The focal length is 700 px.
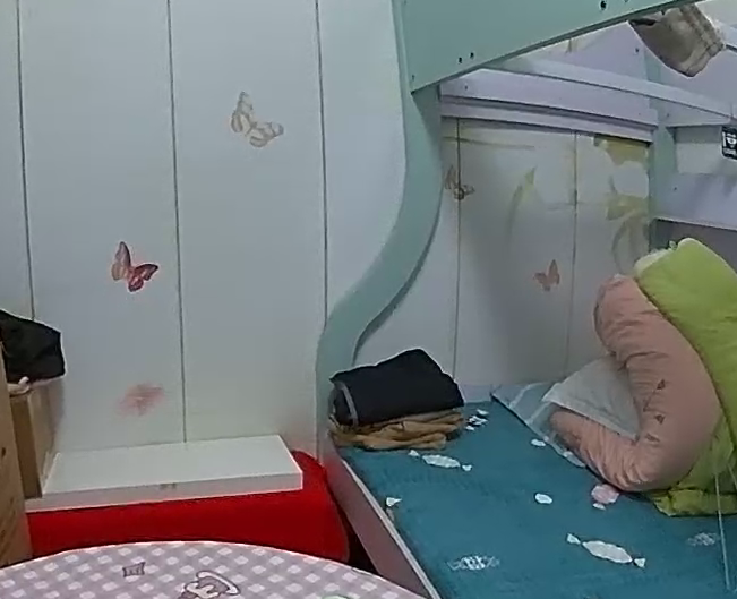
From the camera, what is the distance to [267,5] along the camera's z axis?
1.821 meters

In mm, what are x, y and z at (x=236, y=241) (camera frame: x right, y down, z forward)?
(-352, -159, 1872)

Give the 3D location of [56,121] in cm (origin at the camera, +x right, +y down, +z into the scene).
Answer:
(-78.3, -50.5, 168.1)

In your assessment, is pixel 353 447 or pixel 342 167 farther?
pixel 342 167

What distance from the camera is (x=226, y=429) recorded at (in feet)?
6.311

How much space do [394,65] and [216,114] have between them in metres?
0.531

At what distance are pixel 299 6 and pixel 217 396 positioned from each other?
114.0 cm

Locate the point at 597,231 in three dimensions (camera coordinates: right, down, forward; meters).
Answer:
(0.752, -0.247, 2.191)

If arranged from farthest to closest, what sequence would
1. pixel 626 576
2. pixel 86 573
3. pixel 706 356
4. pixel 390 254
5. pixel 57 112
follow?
pixel 390 254 → pixel 57 112 → pixel 706 356 → pixel 626 576 → pixel 86 573

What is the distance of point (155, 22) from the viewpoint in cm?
173.4

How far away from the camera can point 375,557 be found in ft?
4.824

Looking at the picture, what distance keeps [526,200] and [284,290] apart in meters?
0.799

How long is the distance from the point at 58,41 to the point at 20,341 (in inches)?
32.57

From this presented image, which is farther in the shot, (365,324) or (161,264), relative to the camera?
(365,324)

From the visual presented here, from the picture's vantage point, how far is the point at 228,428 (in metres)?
1.926

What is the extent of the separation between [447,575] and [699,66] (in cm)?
99.2

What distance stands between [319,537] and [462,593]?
59.3 centimetres

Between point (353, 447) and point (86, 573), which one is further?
point (353, 447)

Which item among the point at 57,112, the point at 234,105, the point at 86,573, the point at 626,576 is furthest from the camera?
the point at 234,105

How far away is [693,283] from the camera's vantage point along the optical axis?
1.606 metres

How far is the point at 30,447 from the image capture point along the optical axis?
1456 mm

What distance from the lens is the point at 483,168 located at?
6.721 feet

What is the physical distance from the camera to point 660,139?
7.193ft
